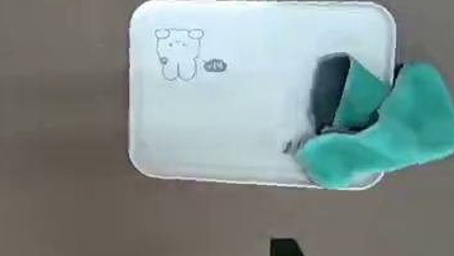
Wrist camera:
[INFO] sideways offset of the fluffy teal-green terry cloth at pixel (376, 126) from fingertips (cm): right by 24.3
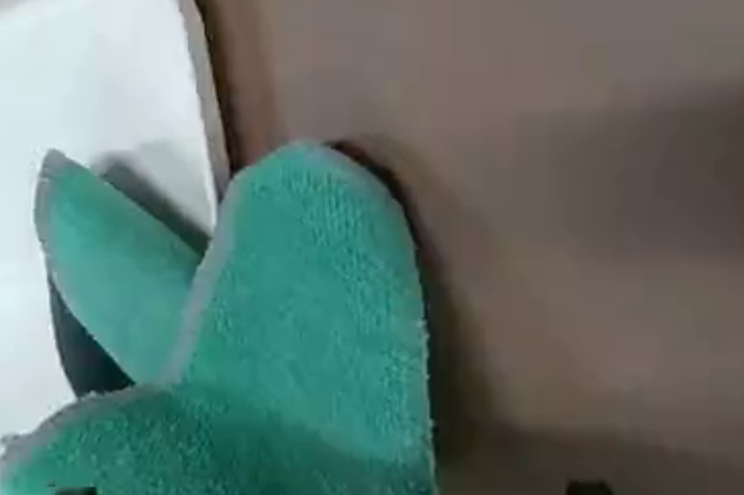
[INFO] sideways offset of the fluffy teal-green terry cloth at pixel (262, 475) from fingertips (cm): left by 1.9
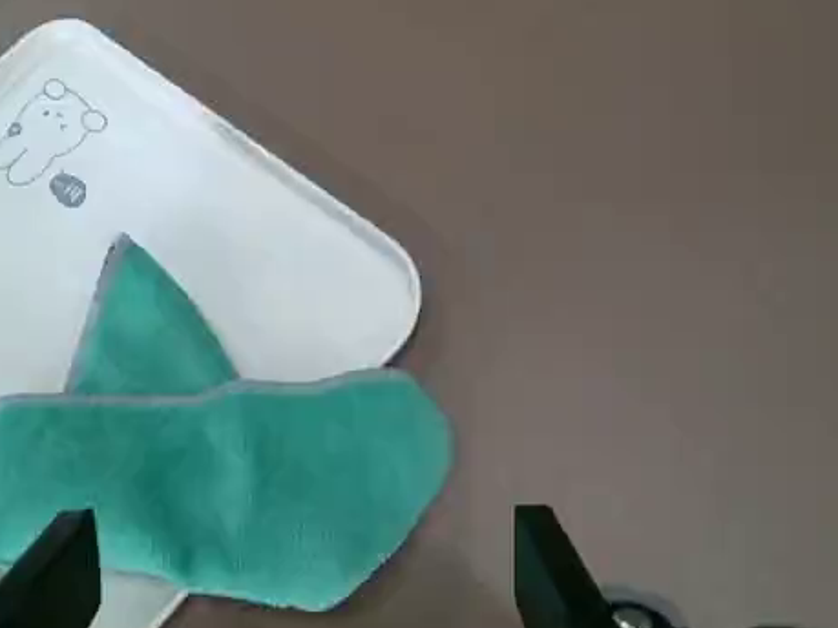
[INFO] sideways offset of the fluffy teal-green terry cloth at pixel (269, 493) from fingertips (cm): left by 2.2
